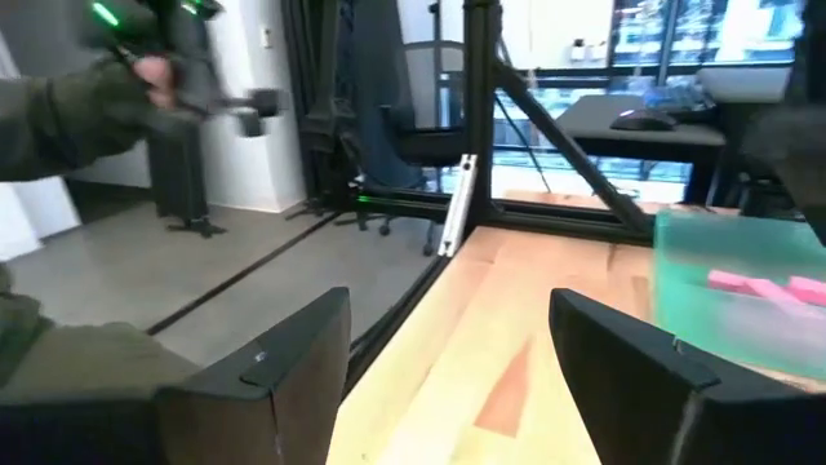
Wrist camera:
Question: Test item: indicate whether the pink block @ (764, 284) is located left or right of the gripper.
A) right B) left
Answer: A)

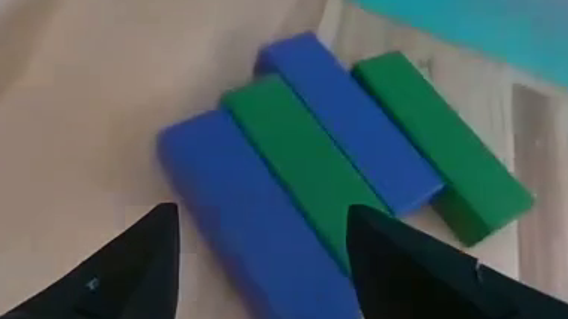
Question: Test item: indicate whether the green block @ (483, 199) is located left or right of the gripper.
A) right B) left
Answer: A)

